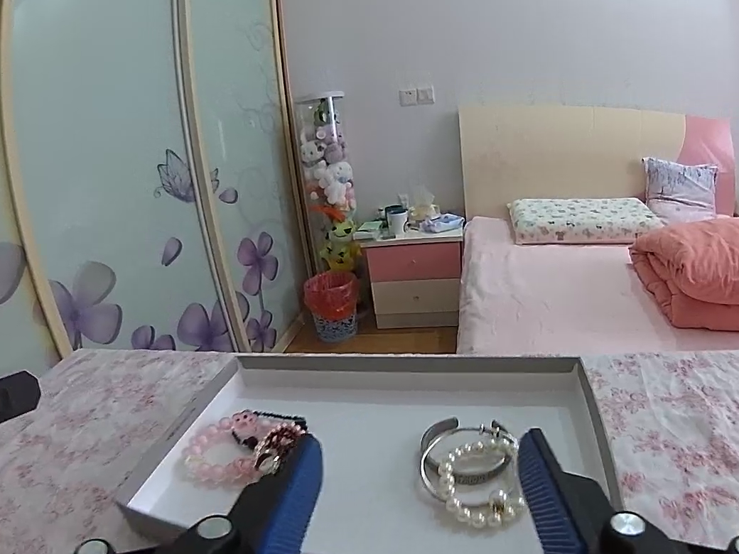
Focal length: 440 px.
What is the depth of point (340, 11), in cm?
180.1
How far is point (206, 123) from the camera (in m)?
1.389
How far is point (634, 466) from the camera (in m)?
0.277
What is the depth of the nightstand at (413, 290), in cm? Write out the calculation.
Real size ≈ 46.0 cm
Edge pixels: (411, 230), (415, 326)
Size in the image = √((415 − 411)² + (326 − 230)²) = 96 px
Distance = focal length × real size / size in the image = 440 × 46.0 / 96 = 210.8 cm
